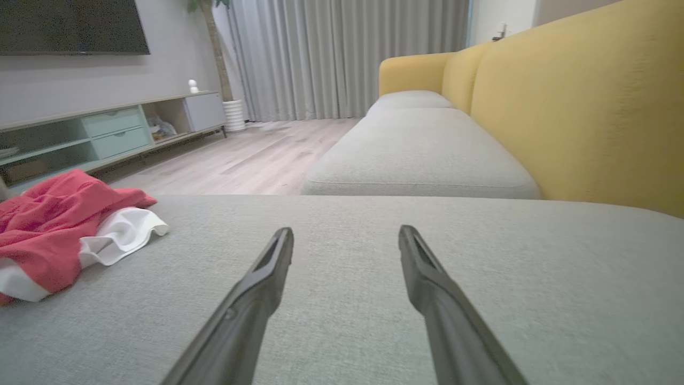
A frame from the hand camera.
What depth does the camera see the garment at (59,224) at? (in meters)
It's 0.294 m away.
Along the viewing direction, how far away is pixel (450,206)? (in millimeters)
Approximately 388 mm.
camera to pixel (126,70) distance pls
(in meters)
Its depth is about 2.177 m.
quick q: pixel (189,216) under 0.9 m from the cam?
Yes
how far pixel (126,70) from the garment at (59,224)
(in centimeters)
About 272.2 cm, straight-line.
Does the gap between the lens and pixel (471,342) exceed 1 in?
Yes
